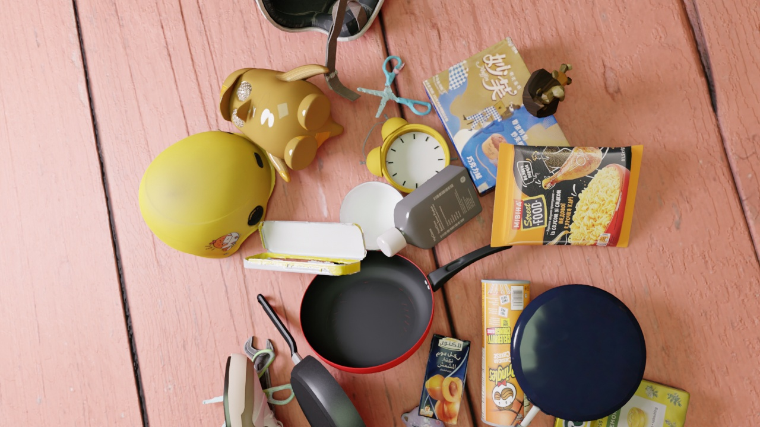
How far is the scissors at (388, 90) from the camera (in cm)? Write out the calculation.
Edges: (387, 56), (426, 115)
True size across the line of sight: about 11.8 cm
Size in pixels = sqrt((426 - 387)^2 + (115 - 56)^2) = 71 px
Focal length: about 540 px
Distance from the camera = focal length * true size / size in pixels = 540 * 11.8 / 71 = 89.7 cm
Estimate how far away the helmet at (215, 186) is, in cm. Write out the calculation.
Edges: (138, 194), (272, 194)
True size across the line of sight: about 22.6 cm
Size in pixels = 272 - 138 = 134 px
Distance from the camera = focal length * true size / size in pixels = 540 * 22.6 / 134 = 91.1 cm
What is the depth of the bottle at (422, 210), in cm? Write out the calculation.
Edges: (379, 249), (472, 182)
True size across the line of sight: about 17.8 cm
Size in pixels = sqrt((472 - 379)^2 + (249 - 182)^2) = 115 px
Distance from the camera = focal length * true size / size in pixels = 540 * 17.8 / 115 = 83.6 cm
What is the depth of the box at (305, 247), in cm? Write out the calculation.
Edges: (244, 258), (360, 265)
True size across the line of sight: about 18.8 cm
Size in pixels = sqrt((360 - 244)^2 + (265 - 258)^2) = 116 px
Distance from the camera = focal length * true size / size in pixels = 540 * 18.8 / 116 = 87.5 cm
